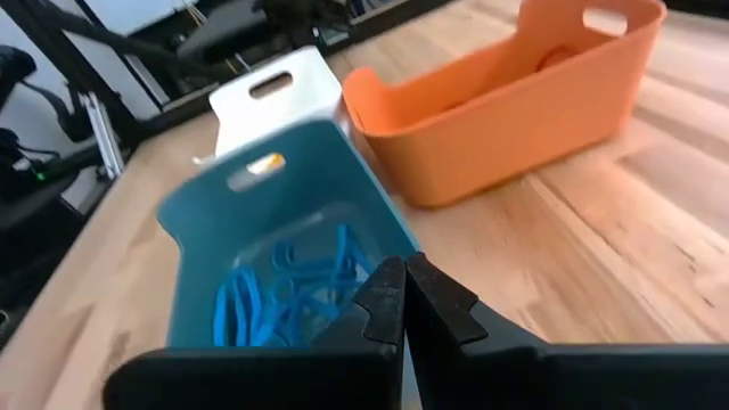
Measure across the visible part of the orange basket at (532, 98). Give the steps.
True size ≈ 18.0 cm
Edges: (372, 149), (656, 31)
Size in the image = sqrt((656 - 372)^2 + (149 - 31)^2) = 308 px
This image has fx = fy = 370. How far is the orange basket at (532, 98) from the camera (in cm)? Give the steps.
Depth = focal length * true size / size in the image = 370 * 18.0 / 308 = 21.6 cm
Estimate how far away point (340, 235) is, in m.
0.287
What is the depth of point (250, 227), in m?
0.307
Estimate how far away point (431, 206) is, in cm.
27.9
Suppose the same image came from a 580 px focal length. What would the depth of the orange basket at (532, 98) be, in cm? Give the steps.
Depth = focal length * true size / size in the image = 580 * 18.0 / 308 = 33.9 cm
